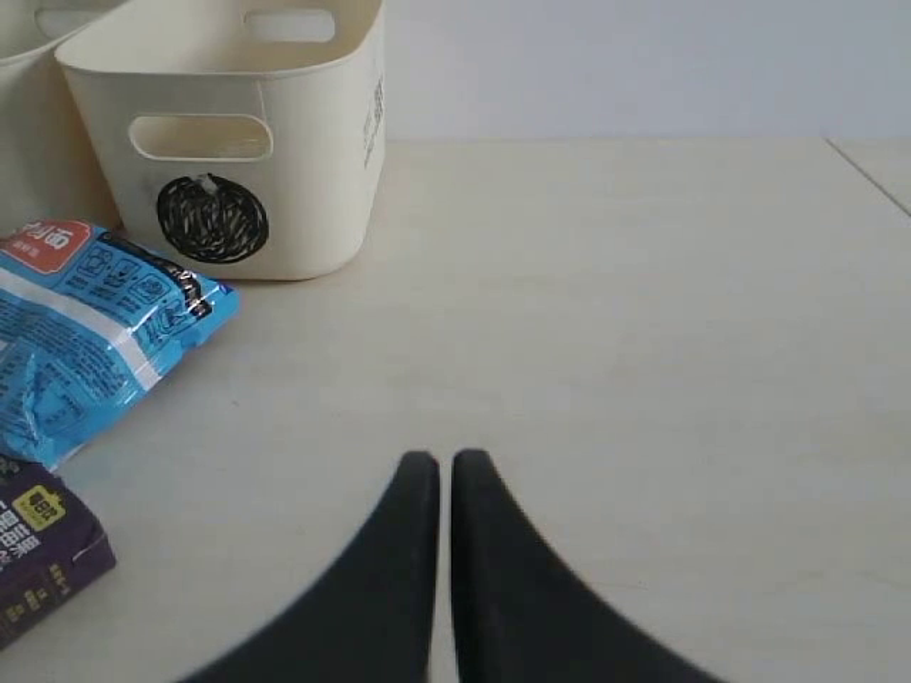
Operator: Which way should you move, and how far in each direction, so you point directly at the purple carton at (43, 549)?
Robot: left: 15.8 centimeters and down: 11.2 centimeters
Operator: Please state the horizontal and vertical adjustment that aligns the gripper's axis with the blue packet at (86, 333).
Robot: left: 17.9 centimeters and down: 6.1 centimeters
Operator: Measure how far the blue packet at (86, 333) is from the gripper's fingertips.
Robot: 29.4 centimeters
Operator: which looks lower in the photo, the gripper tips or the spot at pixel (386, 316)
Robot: the gripper tips
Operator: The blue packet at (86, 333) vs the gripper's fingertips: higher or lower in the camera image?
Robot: higher
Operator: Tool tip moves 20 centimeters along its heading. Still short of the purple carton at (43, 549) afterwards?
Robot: no
